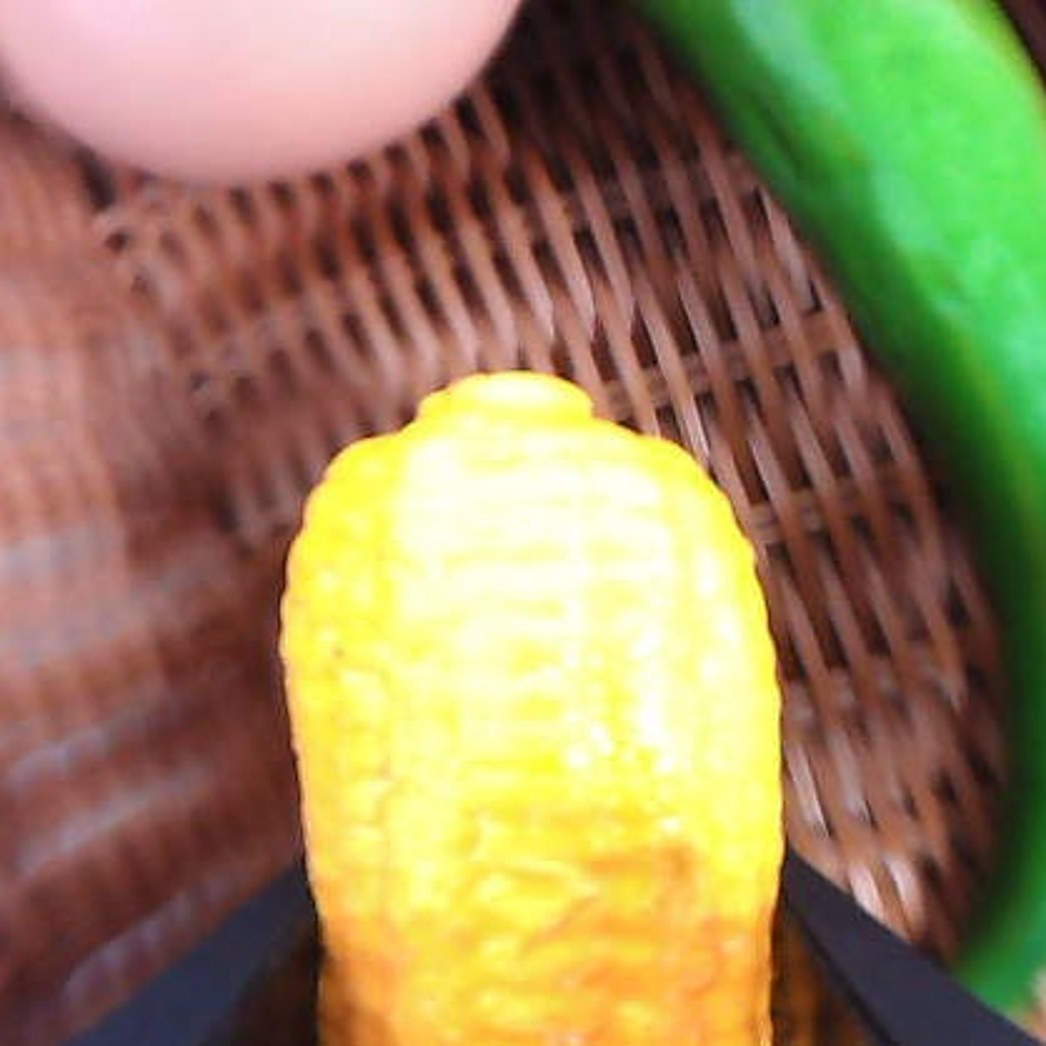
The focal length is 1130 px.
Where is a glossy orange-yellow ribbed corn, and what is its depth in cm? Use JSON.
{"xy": [531, 829], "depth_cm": 8.7}
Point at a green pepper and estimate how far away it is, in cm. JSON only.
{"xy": [982, 426], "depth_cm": 12.6}
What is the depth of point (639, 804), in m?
0.087
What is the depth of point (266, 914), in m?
0.103
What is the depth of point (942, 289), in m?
0.121
